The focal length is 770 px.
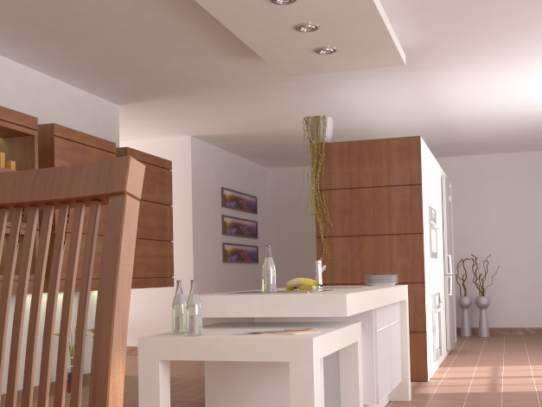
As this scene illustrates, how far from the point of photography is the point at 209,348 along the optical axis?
9.87ft

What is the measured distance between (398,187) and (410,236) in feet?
1.37

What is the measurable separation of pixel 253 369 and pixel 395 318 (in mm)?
1812

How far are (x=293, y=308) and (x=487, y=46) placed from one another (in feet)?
10.1

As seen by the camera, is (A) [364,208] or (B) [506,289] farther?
(B) [506,289]

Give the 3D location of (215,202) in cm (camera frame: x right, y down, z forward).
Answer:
(-68, -1, 945)

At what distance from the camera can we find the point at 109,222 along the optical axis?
107 centimetres

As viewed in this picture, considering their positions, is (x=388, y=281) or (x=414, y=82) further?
(x=414, y=82)

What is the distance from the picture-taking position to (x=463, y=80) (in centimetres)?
660

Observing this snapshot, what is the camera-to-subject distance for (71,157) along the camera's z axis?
5654 millimetres

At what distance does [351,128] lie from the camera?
8.61 meters

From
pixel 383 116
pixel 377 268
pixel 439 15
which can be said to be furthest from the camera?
pixel 383 116

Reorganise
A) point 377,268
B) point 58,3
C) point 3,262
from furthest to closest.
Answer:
point 377,268, point 3,262, point 58,3

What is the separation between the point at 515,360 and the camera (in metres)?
7.44

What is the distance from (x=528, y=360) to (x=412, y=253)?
211 cm

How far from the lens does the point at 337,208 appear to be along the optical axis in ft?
21.3

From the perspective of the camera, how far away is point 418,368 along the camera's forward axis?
6.17 meters

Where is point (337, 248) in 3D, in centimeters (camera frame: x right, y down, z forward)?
(56, 38, 645)

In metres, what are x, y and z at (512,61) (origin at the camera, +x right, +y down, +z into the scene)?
(1.86, -1.10, 6.01)

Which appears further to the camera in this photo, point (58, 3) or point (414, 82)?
point (414, 82)

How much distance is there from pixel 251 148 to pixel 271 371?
653 cm

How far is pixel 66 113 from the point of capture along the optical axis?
249 inches

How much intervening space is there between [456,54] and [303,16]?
5.93 ft
